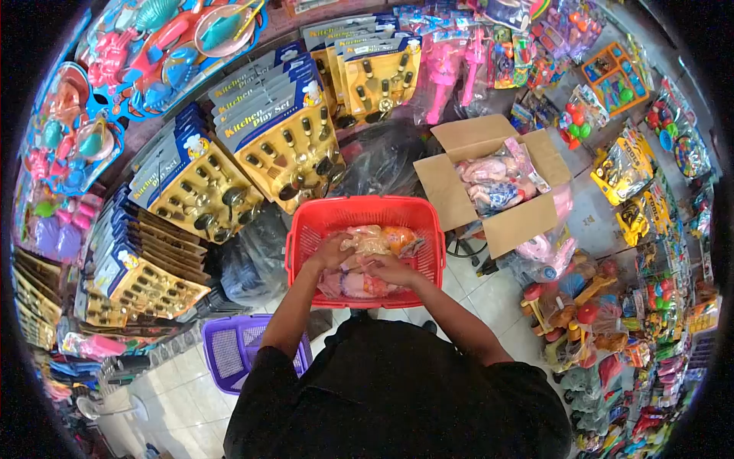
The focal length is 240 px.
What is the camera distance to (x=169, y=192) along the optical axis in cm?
45.8

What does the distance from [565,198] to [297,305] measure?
1376 mm

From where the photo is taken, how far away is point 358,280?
73.3 centimetres

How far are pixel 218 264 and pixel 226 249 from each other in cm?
8.8

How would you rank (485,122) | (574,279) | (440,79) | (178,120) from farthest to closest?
(574,279) → (485,122) → (440,79) → (178,120)

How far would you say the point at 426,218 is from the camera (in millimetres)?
632

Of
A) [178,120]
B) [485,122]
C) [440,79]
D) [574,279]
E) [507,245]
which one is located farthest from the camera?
[574,279]

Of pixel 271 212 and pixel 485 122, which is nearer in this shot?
pixel 485 122

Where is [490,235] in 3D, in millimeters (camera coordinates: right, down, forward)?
(393, -1, 693)

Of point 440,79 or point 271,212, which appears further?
point 271,212

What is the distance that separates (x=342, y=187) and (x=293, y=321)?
694mm

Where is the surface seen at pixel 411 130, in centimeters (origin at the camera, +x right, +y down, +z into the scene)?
(21.6, -54.7, 111.5)

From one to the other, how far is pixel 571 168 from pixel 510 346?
1.305 m

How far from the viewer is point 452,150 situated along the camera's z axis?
77.1 centimetres

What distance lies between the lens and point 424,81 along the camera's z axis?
28.67 inches

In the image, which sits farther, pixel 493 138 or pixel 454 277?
pixel 454 277

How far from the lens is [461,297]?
144.9cm

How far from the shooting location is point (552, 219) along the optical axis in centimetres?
73.1

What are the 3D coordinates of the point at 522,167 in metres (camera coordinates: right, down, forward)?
(0.600, -0.271, 0.755)

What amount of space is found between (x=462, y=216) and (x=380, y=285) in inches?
13.38

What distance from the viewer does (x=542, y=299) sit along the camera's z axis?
1131mm

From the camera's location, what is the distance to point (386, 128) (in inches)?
44.35

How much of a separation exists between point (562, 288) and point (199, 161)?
1.814 meters
